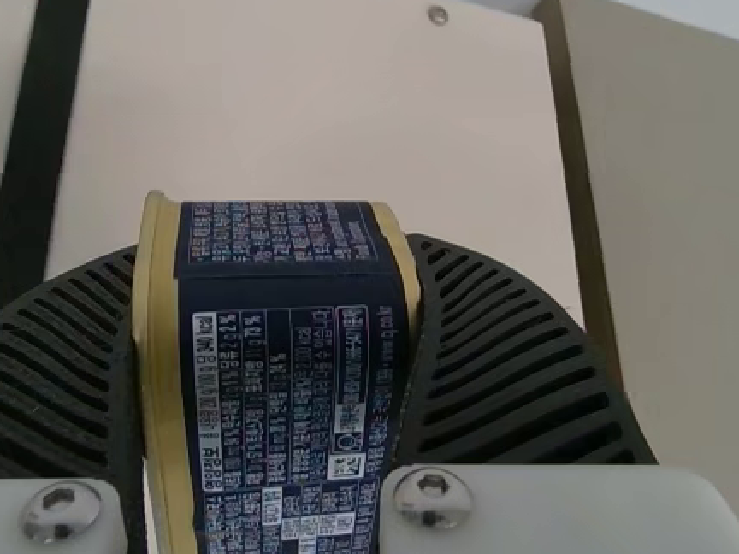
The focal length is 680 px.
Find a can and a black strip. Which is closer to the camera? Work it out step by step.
Can: at (276, 310), depth ≈ 10.1 cm
Black strip: at (17, 241), depth ≈ 28.8 cm
Depths: 10.1 < 28.8
Closer: can
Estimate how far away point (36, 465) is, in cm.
7.4
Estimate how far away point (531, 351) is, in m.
0.092
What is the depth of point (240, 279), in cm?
10.2
